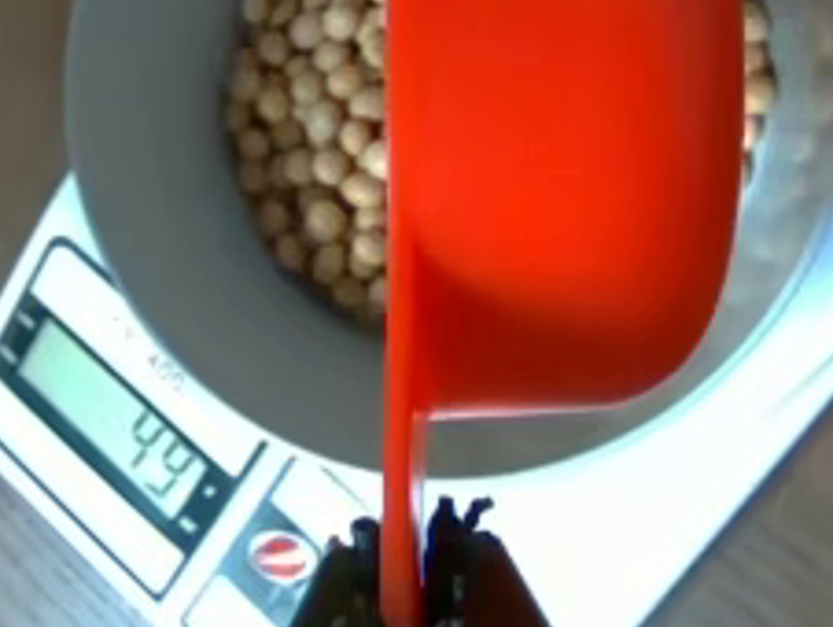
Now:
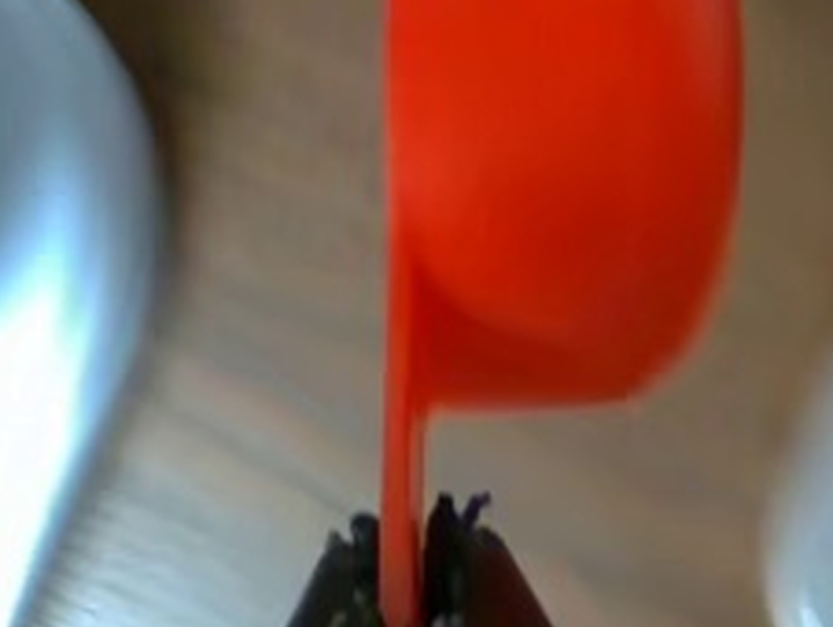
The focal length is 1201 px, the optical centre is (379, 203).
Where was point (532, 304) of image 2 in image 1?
moved
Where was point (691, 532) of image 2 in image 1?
out of view
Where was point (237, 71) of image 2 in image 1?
out of view
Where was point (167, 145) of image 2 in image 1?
out of view
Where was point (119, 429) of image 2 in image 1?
[812, 436]
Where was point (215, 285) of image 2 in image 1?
out of view
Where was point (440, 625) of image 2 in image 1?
on the gripper
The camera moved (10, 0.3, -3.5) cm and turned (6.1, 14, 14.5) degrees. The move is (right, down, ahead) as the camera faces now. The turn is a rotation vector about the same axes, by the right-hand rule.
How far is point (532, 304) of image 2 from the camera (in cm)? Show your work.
Match in image 1: it moved, so can't triangulate
Depth ≈ 8.5 cm
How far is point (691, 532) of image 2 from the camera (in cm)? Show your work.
Match in image 1: out of view, so can't triangulate
Depth ≈ 26.8 cm
